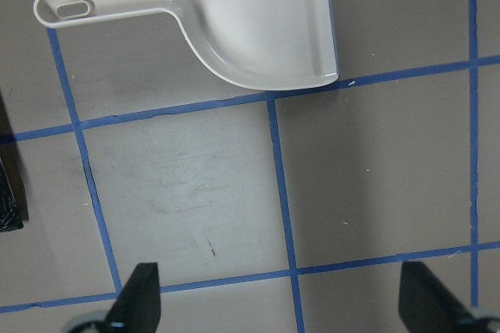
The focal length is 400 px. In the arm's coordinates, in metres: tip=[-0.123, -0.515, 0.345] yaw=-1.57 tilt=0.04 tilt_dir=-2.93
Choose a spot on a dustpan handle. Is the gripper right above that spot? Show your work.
Dustpan handle: at (58, 9)
Going straight down, the gripper lands at: (264, 132)
Gap right in the image ≈ -0.193 m
Gap up in the image ≈ 0.134 m
Image right, in the arm's axes = (cos(yaw), sin(yaw)) = (cos(-1.57), sin(-1.57)) = (0.001, -1.000)
Image up, in the arm's axes = (-sin(yaw), cos(yaw)) = (1.000, 0.001)
Move = gap right × image right + gap up × image up = -0.193 × (0.001, -1.000) + 0.134 × (1.000, 0.001) = (0.134, 0.193) m
New position = tip + move = (-0.123, -0.515) + (0.134, 0.193) = (0.011, -0.322) m
Length of the move = √(0.134² + 0.193²) = 0.235 m
Lined up (within 0.02 m)? 0.235 ≥ 0.02, so no
